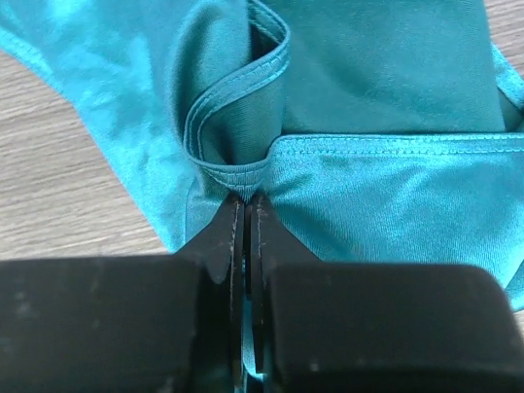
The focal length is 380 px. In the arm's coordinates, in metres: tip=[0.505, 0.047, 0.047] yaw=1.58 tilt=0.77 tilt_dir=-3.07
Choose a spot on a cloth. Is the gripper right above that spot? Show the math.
Cloth: pixel (317, 67)
Going straight down, the gripper lands at: (252, 197)
Error right in the picture ≈ 0.025 m
Error up in the picture ≈ 0.054 m
Picture right, in the arm's axes = (cos(yaw), sin(yaw)) = (cos(1.58), sin(1.58)) = (-0.009, 1.000)
Picture up, in the arm's axes = (-sin(yaw), cos(yaw)) = (-1.000, -0.009)
Move = error right × picture right + error up × picture up = 0.025 × (-0.009, 1.000) + 0.054 × (-1.000, -0.009) = (-0.054, 0.025) m
Goal = tip + move = (0.505, 0.047) + (-0.054, 0.025) = (0.451, 0.072) m
Length of the move = √((-0.054)² + 0.025²) = 0.060 m
Lined up (within 0.02 m)? 0.060 ≥ 0.02, so no
